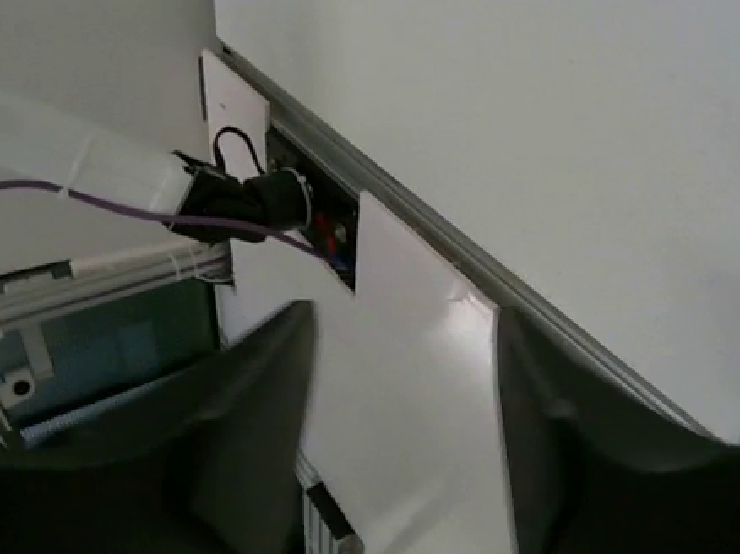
How far away does the surface at <495, 146> sit from the point where this was shot? (in inches)
Answer:
Maybe 17.1 inches.
Depth to the surface at <735, 0>, please. (in inches)
Answer:
Somewhere near 10.5 inches.
If you measured straight from the surface at <93, 5> to the surface at <477, 217> with a ruler, what would you get? (in inches)
Answer:
Close to 22.5 inches.
